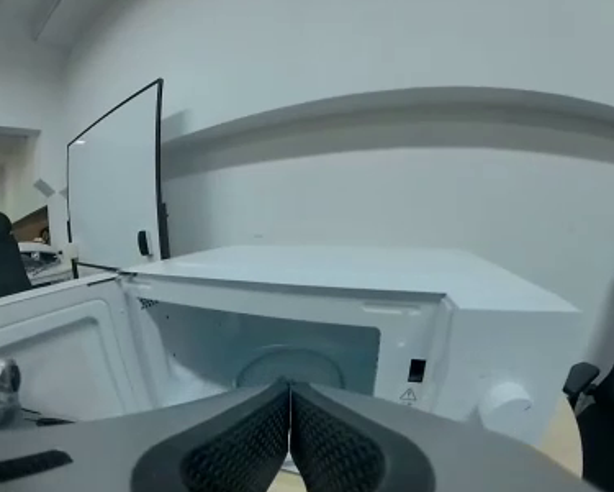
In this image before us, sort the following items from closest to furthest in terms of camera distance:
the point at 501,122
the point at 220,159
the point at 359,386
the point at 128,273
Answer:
the point at 128,273
the point at 359,386
the point at 501,122
the point at 220,159

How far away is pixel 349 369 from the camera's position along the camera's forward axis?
397 mm

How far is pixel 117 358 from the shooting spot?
23.2cm

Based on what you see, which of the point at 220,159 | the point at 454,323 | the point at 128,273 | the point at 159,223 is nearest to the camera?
the point at 454,323

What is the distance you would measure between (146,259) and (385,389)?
1153 millimetres

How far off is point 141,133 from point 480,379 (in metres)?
1.333

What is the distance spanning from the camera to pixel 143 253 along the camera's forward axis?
993 millimetres

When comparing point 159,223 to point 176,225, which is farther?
point 176,225

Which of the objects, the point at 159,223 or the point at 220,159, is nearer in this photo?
the point at 159,223

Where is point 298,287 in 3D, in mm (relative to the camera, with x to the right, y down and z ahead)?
(-7, 33, 195)

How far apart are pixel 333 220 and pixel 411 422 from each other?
928 millimetres

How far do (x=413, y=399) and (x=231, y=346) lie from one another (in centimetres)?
38.7

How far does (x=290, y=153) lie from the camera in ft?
3.332

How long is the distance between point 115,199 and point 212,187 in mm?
523

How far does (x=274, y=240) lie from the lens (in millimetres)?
1089

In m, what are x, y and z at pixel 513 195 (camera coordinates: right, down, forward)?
(0.700, -0.182, 0.705)

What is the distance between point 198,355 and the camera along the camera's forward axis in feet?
1.261

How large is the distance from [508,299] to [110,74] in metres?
2.318

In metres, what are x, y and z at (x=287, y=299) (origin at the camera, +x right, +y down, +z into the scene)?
(-0.016, 0.044, 0.200)

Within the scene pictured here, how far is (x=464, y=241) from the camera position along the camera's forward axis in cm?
79.2

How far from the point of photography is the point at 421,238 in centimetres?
85.2

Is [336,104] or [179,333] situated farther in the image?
[336,104]

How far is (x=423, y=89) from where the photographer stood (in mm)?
684
